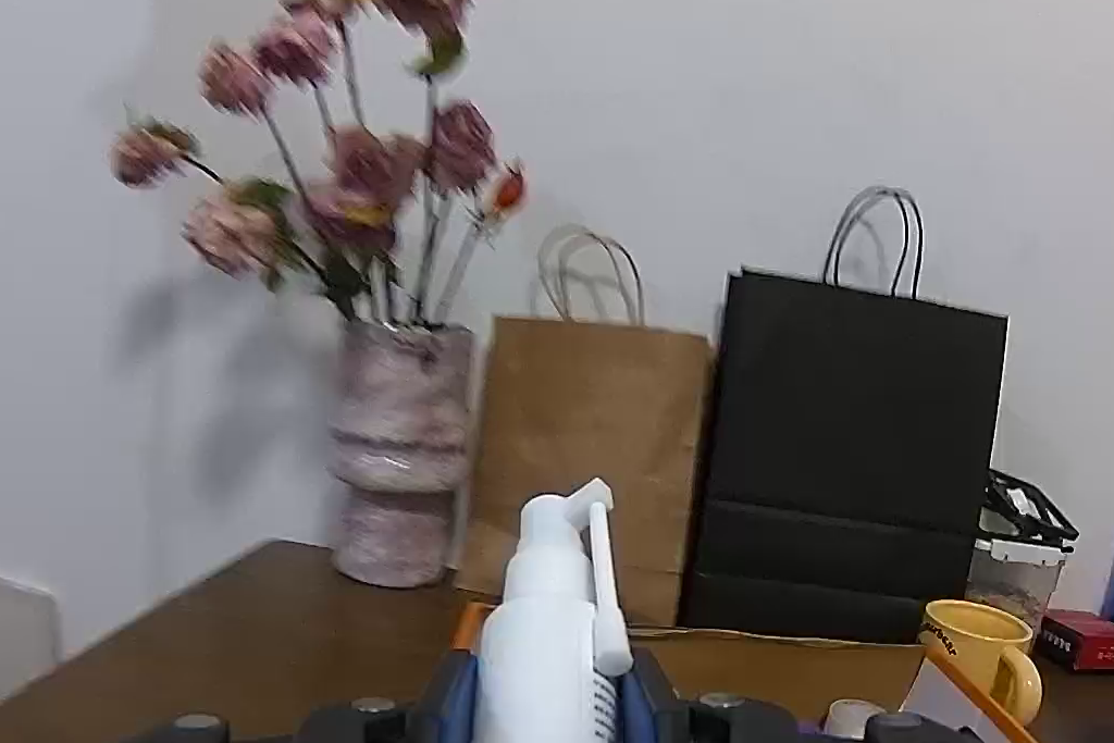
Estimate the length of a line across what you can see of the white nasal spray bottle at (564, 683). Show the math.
True size ≈ 2.4 cm
Edges: (479, 681), (616, 685)
Size in pixels = sqrt((616 - 479)^2 + (685 - 681)^2) = 137 px
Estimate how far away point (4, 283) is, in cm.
86.7
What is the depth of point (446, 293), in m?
0.797
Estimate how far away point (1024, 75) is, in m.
0.684
